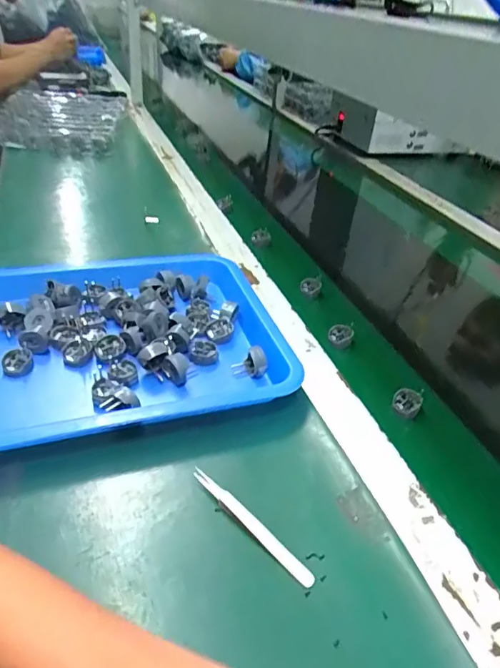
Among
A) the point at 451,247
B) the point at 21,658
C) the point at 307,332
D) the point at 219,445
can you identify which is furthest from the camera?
the point at 451,247

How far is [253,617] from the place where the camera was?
0.30 meters

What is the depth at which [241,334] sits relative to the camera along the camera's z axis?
21.10 inches

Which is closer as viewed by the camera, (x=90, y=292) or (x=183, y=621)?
(x=183, y=621)

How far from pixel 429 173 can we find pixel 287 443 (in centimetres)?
106.4

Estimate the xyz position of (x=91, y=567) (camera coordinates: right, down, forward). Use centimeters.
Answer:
(-10.3, 15.1, 31.4)

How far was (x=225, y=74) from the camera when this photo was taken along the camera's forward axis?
203.8cm

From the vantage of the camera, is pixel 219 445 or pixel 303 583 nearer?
pixel 303 583

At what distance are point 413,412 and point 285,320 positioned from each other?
0.18m

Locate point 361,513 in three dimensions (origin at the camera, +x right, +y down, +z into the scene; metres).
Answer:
(0.081, 0.131, 0.355)

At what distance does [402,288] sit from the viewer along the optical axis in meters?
1.46

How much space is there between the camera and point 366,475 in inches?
15.46

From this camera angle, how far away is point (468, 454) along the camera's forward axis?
581 mm

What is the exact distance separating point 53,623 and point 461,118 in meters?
1.54

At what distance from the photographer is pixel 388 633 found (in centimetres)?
29.4

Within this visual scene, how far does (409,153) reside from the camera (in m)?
1.21

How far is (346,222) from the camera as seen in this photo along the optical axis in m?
1.30

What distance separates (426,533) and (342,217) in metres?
1.06

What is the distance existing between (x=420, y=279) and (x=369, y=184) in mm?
355

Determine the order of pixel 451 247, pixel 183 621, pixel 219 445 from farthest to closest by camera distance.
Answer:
1. pixel 451 247
2. pixel 219 445
3. pixel 183 621

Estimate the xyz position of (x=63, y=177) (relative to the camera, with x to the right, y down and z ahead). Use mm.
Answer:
(-373, -313, 968)

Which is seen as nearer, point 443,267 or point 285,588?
point 285,588

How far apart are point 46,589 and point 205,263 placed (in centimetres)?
41.8
